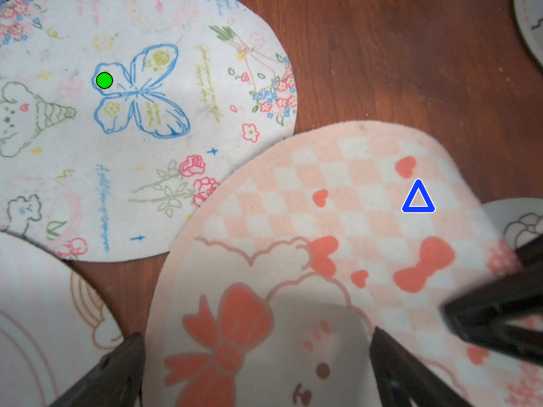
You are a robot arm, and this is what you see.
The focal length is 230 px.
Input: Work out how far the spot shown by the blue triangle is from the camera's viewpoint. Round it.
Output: approx. 12 centimeters
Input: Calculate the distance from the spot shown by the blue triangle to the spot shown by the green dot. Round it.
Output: approx. 17 centimeters
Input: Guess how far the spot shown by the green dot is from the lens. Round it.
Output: approx. 12 centimeters
